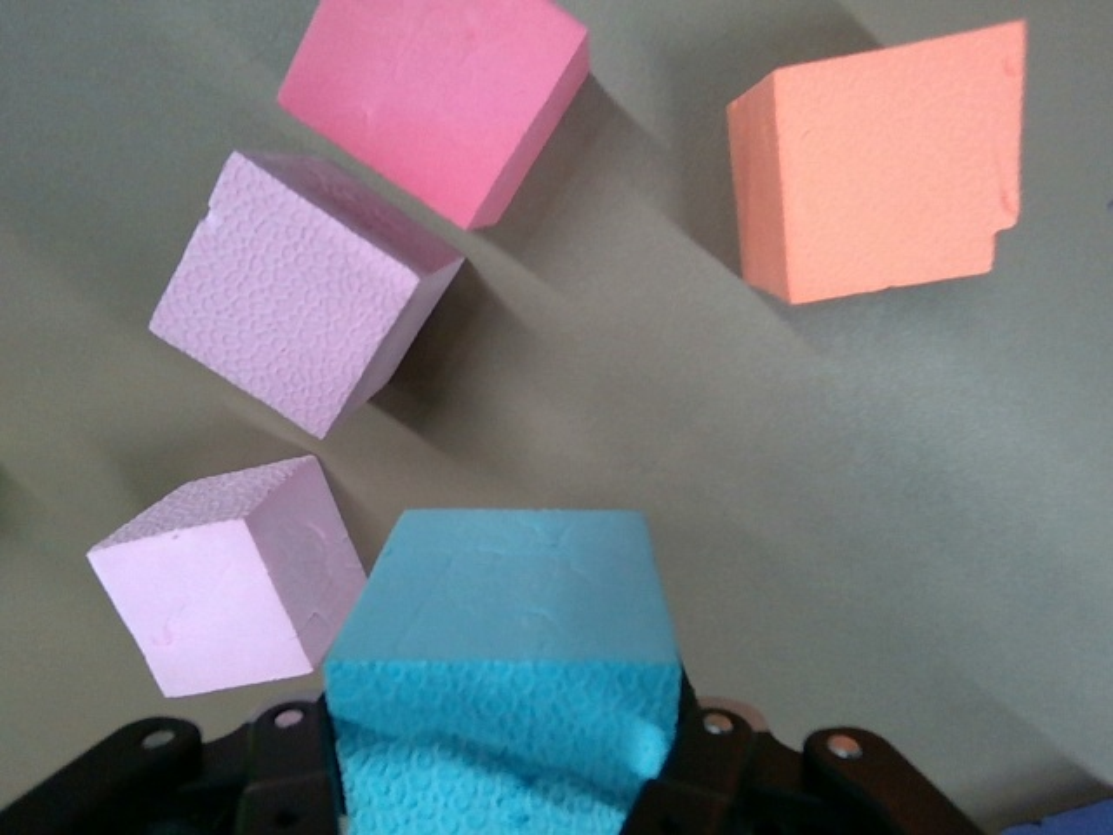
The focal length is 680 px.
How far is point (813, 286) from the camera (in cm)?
18.1
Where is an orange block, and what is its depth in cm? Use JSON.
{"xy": [875, 160], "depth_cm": 17.0}
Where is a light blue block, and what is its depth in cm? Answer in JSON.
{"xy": [505, 661], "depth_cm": 11.2}
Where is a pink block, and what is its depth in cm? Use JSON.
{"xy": [233, 581], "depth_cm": 22.7}
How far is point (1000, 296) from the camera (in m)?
0.239
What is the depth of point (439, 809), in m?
0.119
